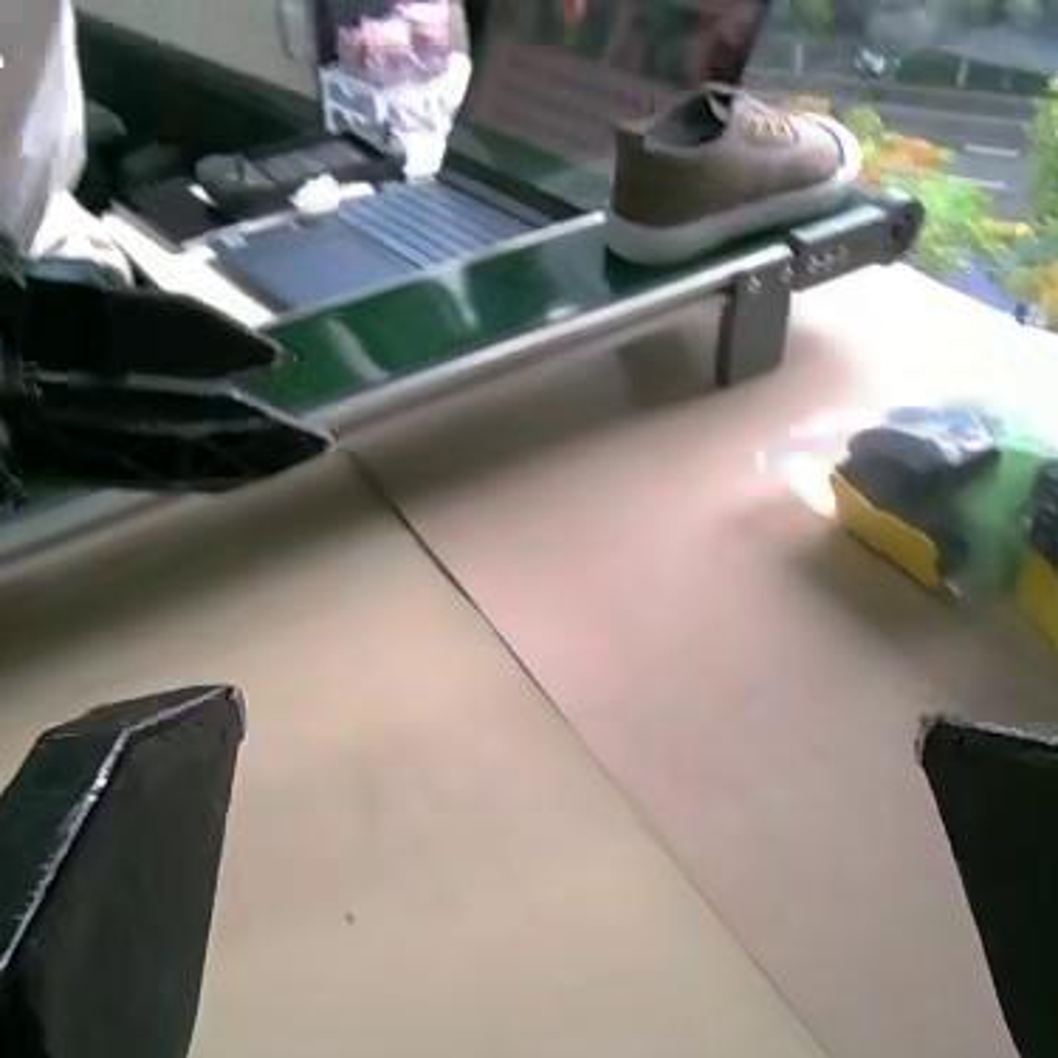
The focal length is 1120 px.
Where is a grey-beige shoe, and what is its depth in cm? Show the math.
Pixel: (729, 167)
Opposite edges: (700, 93), (747, 235)
Apparent span = √((747 - 700)² + (235 - 93)²) = 150 px
Physical span ≈ 7.3 cm
Distance from the camera = focal length × physical span / apparent span = 1120 × 7.3 / 150 = 54.5 cm
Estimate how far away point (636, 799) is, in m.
0.40
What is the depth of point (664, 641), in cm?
46.3
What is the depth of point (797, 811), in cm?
39.6
